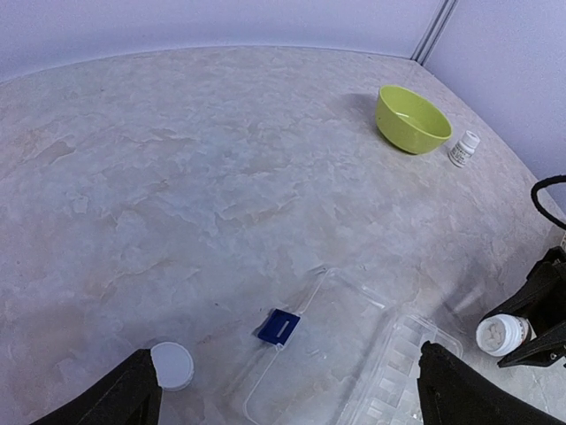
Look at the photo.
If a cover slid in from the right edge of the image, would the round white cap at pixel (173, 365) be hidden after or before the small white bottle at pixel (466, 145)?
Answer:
after
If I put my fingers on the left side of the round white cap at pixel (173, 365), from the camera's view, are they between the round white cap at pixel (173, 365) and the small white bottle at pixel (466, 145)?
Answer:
no
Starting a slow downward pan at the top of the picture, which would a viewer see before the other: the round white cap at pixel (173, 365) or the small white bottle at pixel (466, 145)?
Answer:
the small white bottle
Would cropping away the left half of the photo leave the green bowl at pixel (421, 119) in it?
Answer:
yes
